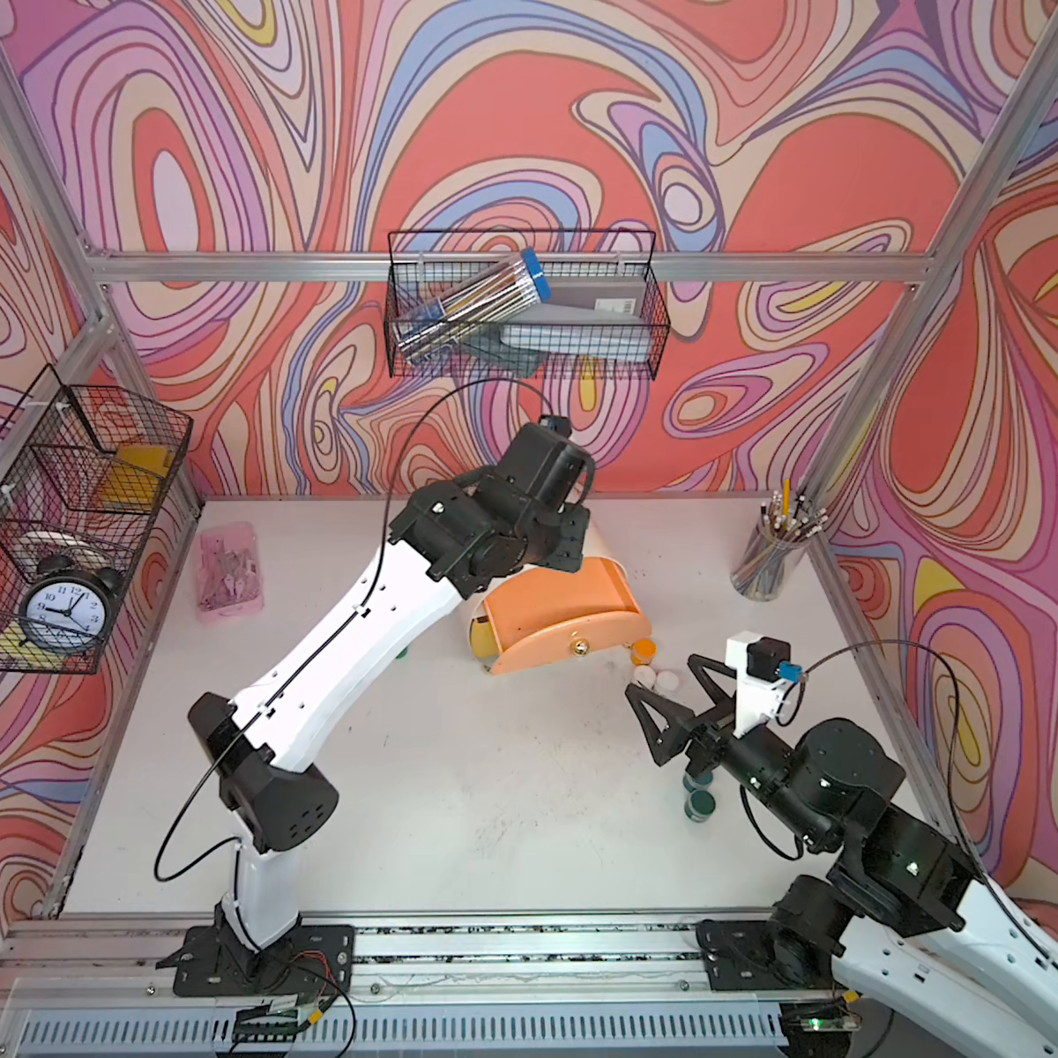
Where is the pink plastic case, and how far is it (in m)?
(227, 575), 1.091 m
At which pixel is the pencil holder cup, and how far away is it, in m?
(786, 522), 0.968 m
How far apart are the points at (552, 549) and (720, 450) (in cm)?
71.7
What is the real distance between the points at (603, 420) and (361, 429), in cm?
43.1
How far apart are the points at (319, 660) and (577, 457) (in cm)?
25.5
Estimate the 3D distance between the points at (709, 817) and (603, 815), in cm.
13.5
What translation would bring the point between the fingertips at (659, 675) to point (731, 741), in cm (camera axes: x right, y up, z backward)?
4.2, -4.6, 8.6
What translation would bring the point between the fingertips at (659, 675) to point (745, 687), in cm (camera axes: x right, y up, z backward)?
4.7, 0.9, 10.5
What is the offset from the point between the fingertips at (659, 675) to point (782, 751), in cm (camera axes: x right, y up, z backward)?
8.3, -5.1, 10.1
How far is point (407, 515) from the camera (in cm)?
49.5
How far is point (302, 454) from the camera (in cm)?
118.5
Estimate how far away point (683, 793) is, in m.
0.878
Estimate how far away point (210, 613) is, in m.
1.054
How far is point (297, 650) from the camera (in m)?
0.475
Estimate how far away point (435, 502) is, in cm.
49.0
